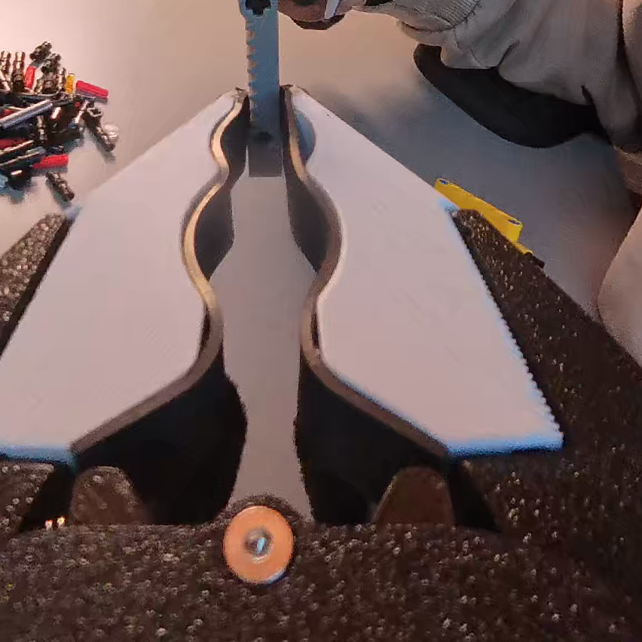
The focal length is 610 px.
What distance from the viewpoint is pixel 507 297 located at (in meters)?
0.086

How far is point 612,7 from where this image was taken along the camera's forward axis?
383mm

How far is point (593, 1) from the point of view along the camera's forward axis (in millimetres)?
378

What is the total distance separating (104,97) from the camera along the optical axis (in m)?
0.274

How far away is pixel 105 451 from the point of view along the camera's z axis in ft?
0.223

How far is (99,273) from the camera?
84 mm

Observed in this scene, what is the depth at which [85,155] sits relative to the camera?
0.252m
